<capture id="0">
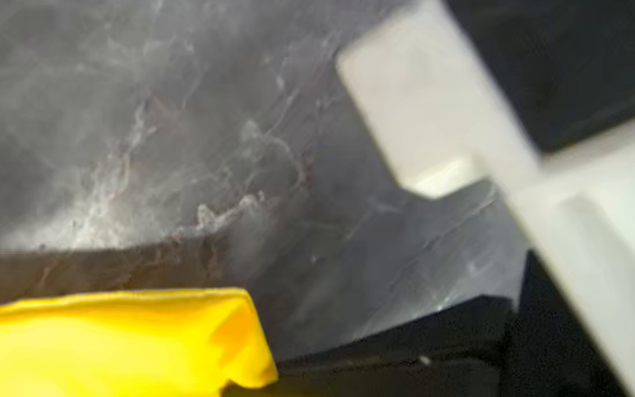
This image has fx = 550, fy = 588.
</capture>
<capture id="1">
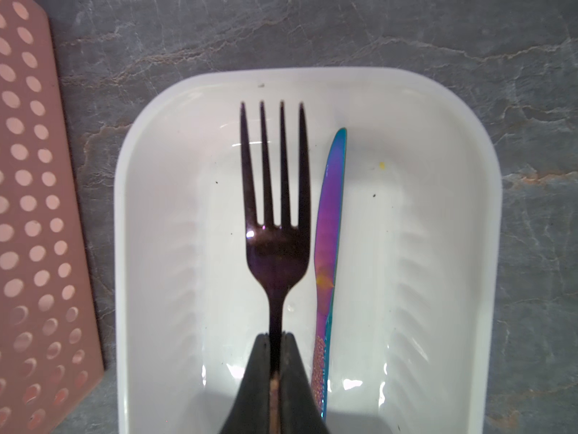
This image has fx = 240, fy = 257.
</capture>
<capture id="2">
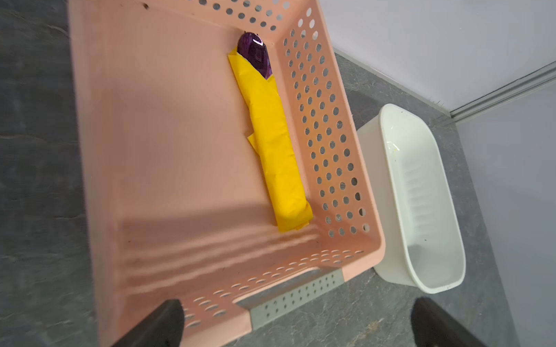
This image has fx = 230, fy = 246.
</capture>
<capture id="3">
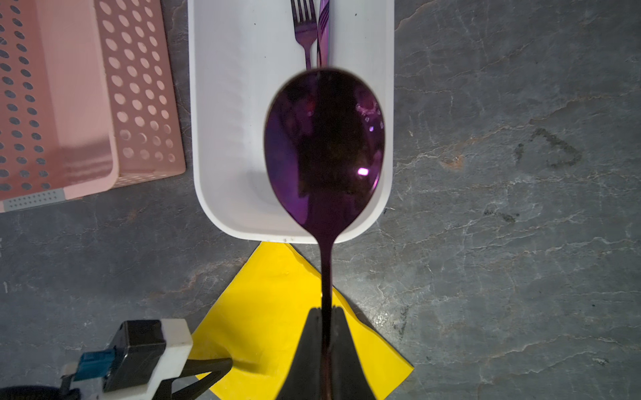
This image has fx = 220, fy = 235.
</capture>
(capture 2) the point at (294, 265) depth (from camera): 8.4 inches.
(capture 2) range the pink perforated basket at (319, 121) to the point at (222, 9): 6.2 inches.
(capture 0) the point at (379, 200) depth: 7.4 inches.
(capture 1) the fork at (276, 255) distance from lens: 3.4 inches.
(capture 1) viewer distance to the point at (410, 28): 6.1 inches.
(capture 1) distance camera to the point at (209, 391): 7.3 inches.
